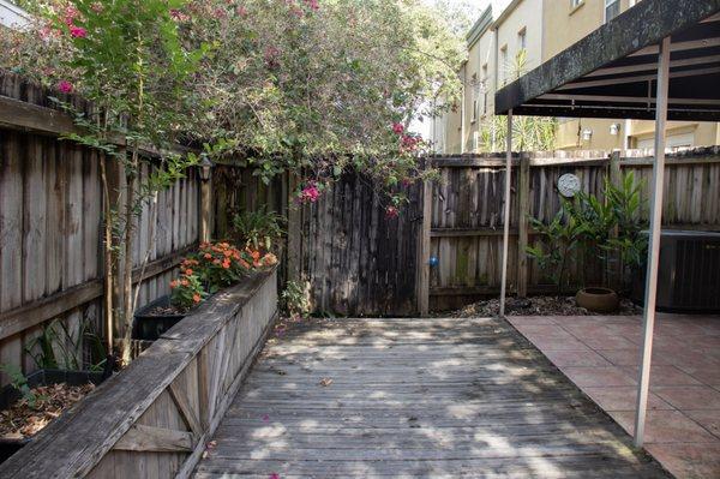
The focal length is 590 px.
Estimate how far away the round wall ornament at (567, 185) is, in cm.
720.3
